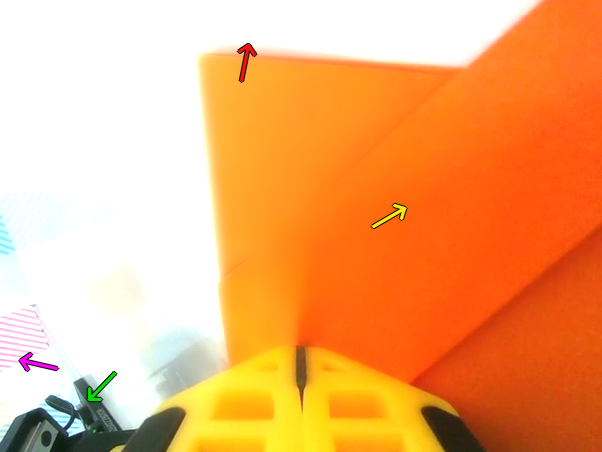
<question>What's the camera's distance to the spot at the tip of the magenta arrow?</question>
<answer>About 56.6 cm.</answer>
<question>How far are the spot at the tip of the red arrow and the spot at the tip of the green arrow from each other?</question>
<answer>About 43.9 cm.</answer>
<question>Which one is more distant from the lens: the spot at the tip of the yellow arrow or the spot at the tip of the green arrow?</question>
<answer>The spot at the tip of the green arrow.</answer>
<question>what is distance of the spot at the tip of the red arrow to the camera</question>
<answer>About 7.3 cm.</answer>
